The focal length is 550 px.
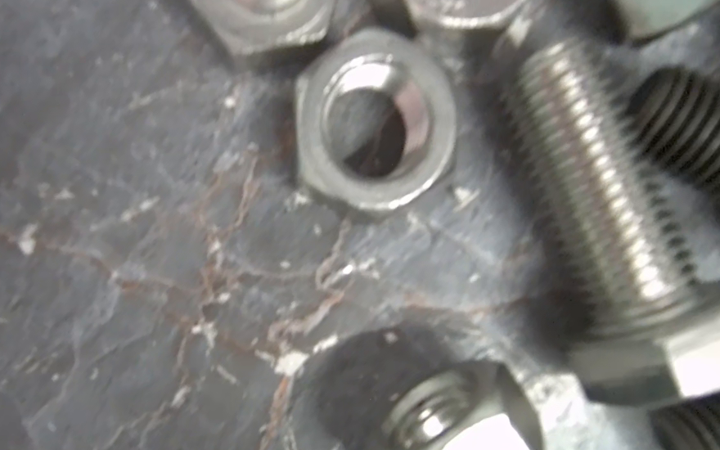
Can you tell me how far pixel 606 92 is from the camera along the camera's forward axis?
88 mm

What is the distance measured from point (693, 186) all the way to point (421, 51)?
4.9 cm

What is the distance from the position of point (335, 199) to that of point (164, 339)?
0.036m

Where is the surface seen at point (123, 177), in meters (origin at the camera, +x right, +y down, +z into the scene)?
(-0.040, -0.008, 0.088)

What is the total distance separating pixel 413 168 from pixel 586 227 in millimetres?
27

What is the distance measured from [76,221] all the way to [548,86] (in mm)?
75

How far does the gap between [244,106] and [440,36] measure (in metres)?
0.032

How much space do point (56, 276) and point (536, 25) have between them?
0.293ft

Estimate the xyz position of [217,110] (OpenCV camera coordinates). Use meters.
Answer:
(-0.024, -0.018, 0.092)

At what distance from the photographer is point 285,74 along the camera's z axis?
0.094 m

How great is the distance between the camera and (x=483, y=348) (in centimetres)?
9.9

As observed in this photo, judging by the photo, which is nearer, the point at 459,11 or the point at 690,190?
the point at 459,11

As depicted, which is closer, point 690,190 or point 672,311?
point 672,311

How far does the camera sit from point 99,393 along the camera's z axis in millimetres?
85

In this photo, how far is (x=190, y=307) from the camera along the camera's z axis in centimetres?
8.9

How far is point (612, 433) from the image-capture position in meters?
0.103

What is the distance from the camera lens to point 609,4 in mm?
106

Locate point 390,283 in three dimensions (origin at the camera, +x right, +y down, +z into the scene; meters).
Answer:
(0.005, 0.010, 0.096)

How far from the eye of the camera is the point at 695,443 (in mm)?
93

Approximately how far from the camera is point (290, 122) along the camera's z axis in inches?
3.71
